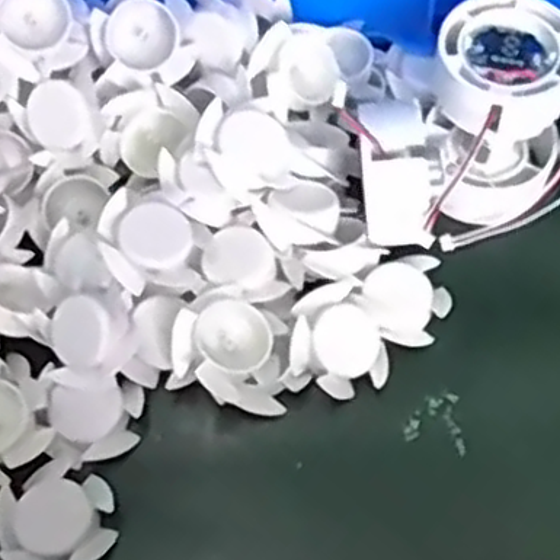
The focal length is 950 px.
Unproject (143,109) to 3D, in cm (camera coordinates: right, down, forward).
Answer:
(-5.3, -6.5, 37.5)

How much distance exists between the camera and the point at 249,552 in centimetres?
33.2

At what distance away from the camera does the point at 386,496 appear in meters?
0.342

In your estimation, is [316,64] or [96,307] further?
[316,64]

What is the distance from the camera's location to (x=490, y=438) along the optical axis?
0.348 metres

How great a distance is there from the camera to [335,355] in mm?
346

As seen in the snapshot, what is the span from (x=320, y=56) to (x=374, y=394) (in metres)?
0.138

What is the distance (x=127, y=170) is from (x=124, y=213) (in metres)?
0.044

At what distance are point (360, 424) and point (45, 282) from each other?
0.128 m

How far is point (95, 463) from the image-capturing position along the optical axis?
13.40 inches

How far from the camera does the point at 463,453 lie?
0.347 meters

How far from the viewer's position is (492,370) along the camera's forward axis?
360 millimetres

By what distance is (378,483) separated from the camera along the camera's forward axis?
1.128 ft

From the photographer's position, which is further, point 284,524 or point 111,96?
point 111,96

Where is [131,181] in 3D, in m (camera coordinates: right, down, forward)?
(-0.059, -0.039, 0.382)

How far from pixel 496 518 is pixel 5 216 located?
213 millimetres

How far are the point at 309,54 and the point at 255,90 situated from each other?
0.026m

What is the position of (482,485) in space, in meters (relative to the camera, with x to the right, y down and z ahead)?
(0.074, 0.075, 0.342)

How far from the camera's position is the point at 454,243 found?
38.4 centimetres

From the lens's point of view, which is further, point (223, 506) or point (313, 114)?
point (313, 114)

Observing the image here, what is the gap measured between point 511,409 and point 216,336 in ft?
0.372
